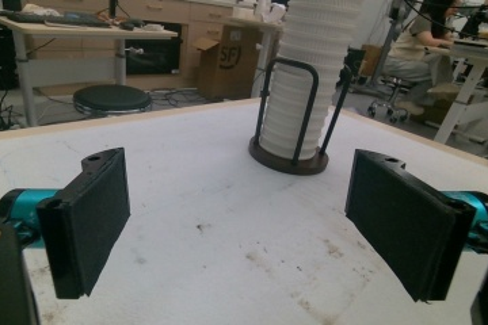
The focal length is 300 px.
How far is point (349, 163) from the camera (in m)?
0.41
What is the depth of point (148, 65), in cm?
273.2
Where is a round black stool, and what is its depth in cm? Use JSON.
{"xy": [102, 99], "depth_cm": 117.9}
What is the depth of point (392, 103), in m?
3.09
